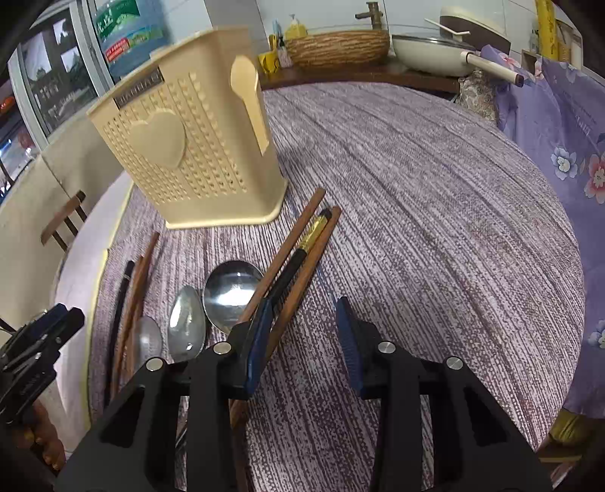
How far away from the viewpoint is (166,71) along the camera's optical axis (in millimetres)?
90

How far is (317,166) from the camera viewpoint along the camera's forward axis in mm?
233

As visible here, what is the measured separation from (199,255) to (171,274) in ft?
0.106

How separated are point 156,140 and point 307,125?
0.753ft

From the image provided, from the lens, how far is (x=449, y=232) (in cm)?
15.2

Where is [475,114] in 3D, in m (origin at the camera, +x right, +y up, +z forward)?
(0.302, 0.228, 0.276)

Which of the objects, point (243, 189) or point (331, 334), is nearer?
point (331, 334)

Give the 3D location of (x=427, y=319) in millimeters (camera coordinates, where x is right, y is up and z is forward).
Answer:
(74, -44, 118)

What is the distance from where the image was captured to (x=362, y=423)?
0.091 metres

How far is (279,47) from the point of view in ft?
2.563

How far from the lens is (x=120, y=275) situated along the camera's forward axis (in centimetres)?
19.5

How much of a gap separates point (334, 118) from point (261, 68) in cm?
83.3

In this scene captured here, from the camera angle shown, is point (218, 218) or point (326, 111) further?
point (326, 111)

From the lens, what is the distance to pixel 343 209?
0.613 feet

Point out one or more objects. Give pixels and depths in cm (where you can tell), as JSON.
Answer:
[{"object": "basket", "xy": [336, 47], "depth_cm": 50.6}, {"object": "purple floral cloth", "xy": [559, 125]}]

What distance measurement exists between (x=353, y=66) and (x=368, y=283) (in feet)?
2.425

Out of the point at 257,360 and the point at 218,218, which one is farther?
the point at 218,218

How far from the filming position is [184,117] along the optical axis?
0.389ft
